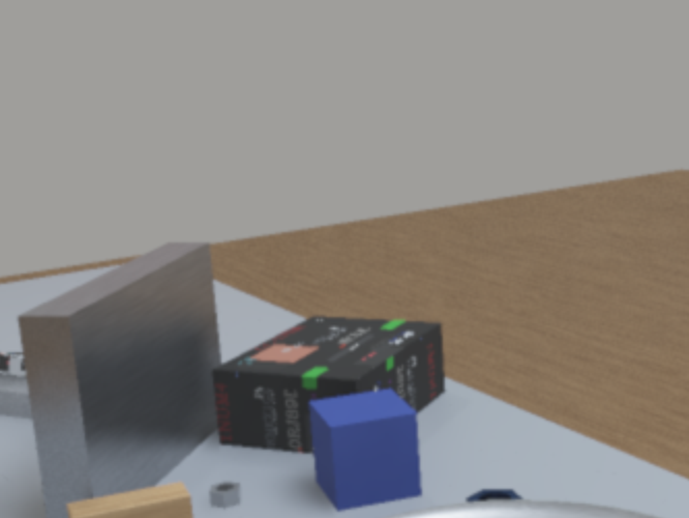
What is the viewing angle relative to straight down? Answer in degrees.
~79°
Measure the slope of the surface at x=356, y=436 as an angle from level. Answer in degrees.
~89°
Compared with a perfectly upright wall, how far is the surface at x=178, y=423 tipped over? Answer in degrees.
~0°
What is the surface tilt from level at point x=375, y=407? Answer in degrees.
~0°
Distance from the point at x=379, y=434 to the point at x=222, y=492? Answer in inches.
~3.7 in
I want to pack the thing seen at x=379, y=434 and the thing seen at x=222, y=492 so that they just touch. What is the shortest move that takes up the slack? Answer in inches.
~1.7 in
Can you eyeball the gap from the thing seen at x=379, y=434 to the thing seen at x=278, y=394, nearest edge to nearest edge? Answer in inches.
~0.8 in
